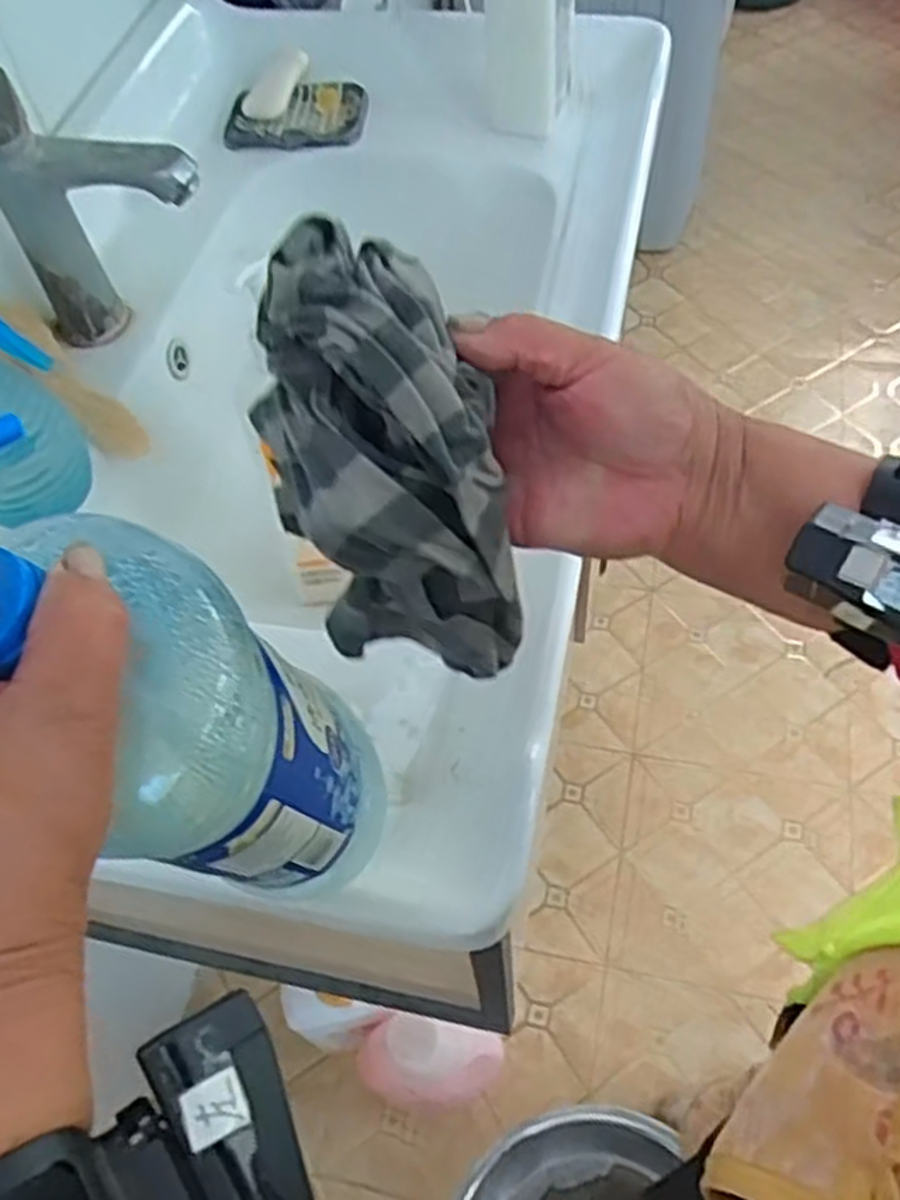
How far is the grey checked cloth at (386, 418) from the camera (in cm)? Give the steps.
Endpoints: (304, 216), (360, 658)
Physical size ≈ 16.8 cm
Size in the image = √((360 - 304)² + (658 - 216)²) = 446 px
Focal length ≈ 930 px
Distance = focal length × physical size / size in the image = 930 × 16.8 / 446 = 35.0 cm
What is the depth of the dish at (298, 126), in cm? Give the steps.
Endpoints: (226, 124), (367, 110)
Physical size ≈ 12.2 cm
Size in the image = √((367 - 226)² + (124 - 110)²) = 142 px
Distance = focal length × physical size / size in the image = 930 × 12.2 / 142 = 79.9 cm
